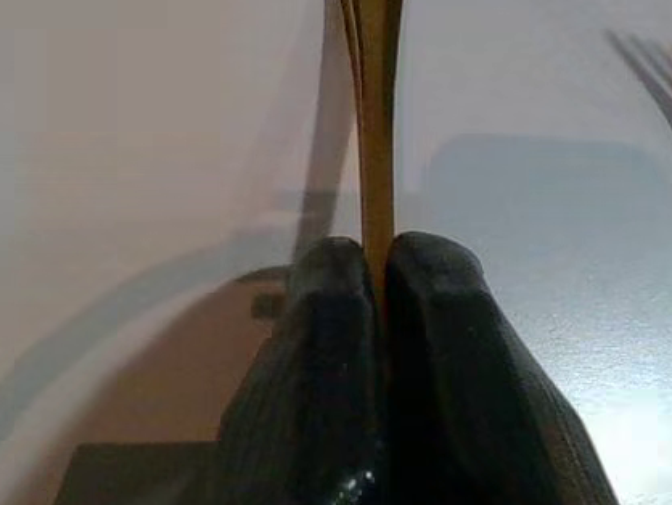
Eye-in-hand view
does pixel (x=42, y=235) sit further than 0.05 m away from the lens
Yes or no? yes
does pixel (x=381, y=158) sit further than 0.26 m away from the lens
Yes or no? no
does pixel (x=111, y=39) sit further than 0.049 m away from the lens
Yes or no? yes
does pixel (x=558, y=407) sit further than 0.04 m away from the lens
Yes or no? yes
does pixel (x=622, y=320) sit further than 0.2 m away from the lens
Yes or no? no
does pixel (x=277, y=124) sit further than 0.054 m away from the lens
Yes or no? yes
